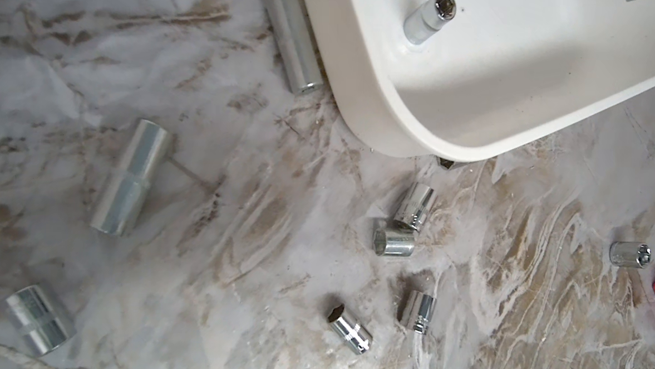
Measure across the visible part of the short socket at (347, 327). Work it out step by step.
Actual span ≈ 2.7 cm
Opposite edges: (332, 310), (368, 349)
Span in the image = √((368 − 332)² + (349 − 310)²) = 53 px
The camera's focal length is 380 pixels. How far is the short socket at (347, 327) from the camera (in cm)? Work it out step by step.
Depth = focal length × actual span ÷ span in the image = 380 × 2.7 ÷ 53 = 19.4 cm
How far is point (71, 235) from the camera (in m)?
0.159
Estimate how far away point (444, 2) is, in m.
0.205
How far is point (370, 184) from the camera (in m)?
0.218
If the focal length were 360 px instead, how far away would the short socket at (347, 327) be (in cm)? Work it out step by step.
Depth = focal length × actual span ÷ span in the image = 360 × 2.7 ÷ 53 = 18.3 cm
